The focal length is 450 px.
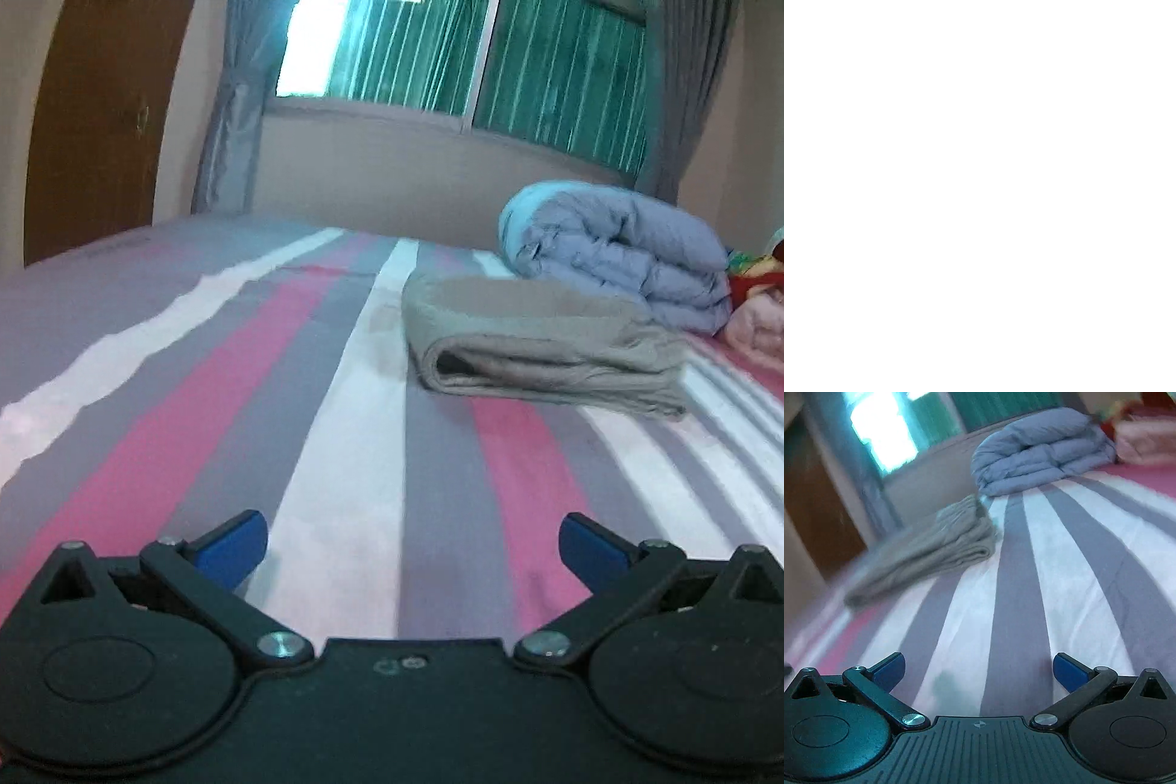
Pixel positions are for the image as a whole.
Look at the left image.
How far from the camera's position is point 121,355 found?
0.928ft

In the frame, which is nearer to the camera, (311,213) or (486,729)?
(486,729)

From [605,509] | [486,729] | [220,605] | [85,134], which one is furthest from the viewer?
[85,134]

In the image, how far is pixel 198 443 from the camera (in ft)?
0.688

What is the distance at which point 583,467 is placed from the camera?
24.8cm

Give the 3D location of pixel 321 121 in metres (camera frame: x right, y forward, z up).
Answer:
(-0.268, 1.402, 0.985)

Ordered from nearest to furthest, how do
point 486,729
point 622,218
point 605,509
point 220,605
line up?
1. point 486,729
2. point 220,605
3. point 605,509
4. point 622,218

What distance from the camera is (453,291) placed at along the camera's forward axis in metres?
0.425

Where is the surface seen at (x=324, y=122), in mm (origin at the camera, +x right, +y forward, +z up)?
(-254, 1404, 976)

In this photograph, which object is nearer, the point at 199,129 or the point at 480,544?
the point at 480,544

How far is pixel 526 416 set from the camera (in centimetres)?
29.6

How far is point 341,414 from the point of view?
26.0 cm

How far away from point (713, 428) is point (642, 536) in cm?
23.9

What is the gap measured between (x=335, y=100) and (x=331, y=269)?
45.81 inches

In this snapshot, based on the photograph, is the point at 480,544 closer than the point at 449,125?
Yes

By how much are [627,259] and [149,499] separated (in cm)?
90.4

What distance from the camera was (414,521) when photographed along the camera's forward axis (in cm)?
18.2

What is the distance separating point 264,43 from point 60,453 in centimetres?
162.8

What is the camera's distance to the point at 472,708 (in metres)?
0.046

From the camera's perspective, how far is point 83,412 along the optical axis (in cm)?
21.1

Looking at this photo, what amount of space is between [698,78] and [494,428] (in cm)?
195.9

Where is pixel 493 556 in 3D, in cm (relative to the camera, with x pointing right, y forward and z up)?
(4.1, 17.1, -6.7)

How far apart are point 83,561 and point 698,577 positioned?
132 mm
